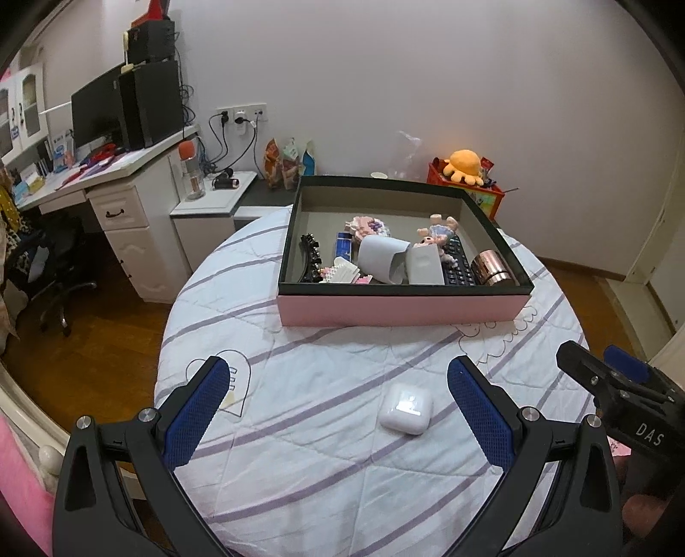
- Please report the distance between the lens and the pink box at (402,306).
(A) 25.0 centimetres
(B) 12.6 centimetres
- (A) 25.0 centimetres
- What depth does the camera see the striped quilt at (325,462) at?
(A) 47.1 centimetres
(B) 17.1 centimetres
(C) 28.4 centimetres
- (B) 17.1 centimetres
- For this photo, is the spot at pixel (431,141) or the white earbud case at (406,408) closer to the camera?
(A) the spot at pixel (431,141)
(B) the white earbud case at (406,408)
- (B) the white earbud case at (406,408)
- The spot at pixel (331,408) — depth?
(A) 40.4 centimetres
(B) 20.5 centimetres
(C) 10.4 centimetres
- (B) 20.5 centimetres
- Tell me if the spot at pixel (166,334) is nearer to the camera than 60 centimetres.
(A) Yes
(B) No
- (A) Yes
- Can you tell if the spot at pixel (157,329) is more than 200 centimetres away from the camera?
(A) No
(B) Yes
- (A) No
